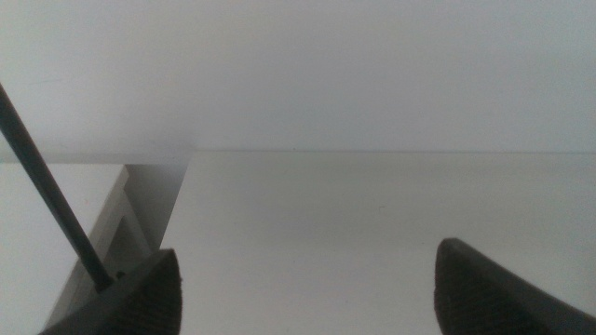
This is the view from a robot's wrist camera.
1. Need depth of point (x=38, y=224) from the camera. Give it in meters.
I'd estimate 0.577 meters.
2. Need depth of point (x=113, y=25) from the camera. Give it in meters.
I'd estimate 0.559 meters.
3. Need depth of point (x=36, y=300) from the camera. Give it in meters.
I'd estimate 0.487 meters.
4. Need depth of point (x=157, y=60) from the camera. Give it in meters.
I'd estimate 0.589 meters.
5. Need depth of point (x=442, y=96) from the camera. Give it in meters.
I'd estimate 0.600 meters.
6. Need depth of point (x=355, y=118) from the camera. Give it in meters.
I'd estimate 0.633 meters.
